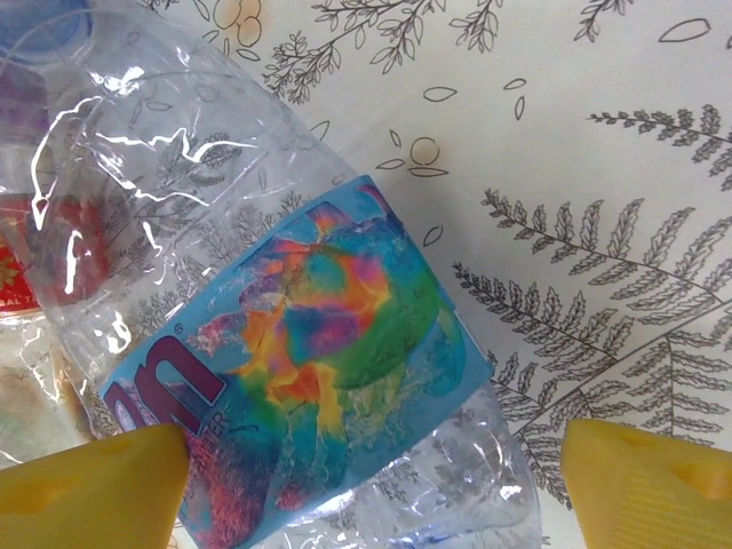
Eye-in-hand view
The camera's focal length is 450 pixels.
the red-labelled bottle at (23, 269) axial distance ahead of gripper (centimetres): 7.1
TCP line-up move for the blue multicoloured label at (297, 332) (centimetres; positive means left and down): 1.4, -2.8
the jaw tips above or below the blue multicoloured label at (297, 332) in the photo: below
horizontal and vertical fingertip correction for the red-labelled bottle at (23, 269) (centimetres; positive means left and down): 12.0, -0.9
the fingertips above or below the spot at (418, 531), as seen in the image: above
